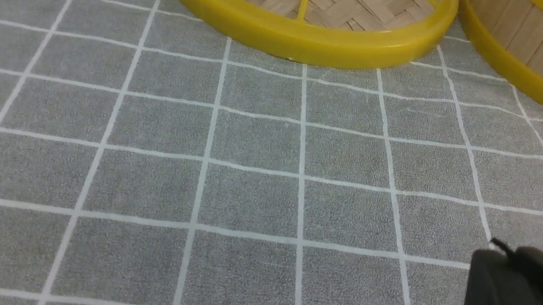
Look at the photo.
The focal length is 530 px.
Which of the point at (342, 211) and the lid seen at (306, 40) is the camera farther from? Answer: The lid seen at (306, 40) is more distant.
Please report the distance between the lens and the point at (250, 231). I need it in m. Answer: Roughly 0.244 metres from the viewpoint.
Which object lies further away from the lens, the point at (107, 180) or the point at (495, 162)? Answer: Probably the point at (495, 162).
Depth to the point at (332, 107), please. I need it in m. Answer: About 0.314 metres from the camera.
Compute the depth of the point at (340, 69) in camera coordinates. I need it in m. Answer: Close to 0.340 metres.
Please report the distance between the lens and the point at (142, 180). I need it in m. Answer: Its depth is about 0.253 metres.
